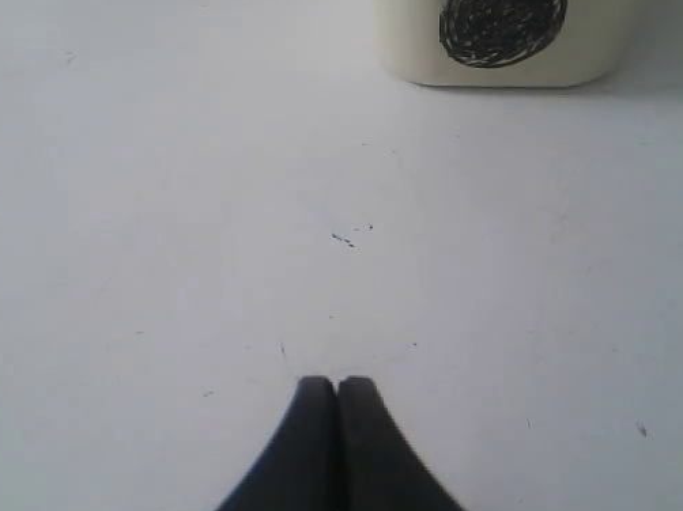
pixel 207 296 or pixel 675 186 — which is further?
pixel 675 186

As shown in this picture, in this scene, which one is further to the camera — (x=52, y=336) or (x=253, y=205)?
(x=253, y=205)

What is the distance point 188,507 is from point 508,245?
182 millimetres

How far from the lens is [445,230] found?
0.325 m

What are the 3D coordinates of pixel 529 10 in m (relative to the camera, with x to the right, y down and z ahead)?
(0.100, -0.131, 0.360)

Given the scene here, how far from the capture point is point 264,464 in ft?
0.284

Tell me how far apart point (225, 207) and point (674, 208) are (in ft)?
0.729

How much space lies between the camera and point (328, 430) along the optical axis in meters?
0.095

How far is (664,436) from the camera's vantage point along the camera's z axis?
24.9cm

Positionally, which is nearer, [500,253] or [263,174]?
[500,253]

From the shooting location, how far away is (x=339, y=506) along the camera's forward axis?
0.097 metres

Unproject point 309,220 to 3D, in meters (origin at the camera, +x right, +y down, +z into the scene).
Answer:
(-0.016, -0.017, 0.330)

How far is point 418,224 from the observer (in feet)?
1.076

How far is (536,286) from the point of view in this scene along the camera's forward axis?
0.985 ft

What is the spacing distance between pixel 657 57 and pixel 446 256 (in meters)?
0.228

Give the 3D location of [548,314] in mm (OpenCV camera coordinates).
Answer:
(88, 25, 289)

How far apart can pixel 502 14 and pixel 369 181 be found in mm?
116

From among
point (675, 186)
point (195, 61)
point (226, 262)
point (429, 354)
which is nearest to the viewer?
point (429, 354)

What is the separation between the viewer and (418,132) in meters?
0.379

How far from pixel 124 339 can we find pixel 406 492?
0.223m

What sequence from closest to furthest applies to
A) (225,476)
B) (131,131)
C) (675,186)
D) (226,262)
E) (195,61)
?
(225,476)
(226,262)
(675,186)
(131,131)
(195,61)

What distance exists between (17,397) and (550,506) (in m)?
0.201

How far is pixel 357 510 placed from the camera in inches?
3.05
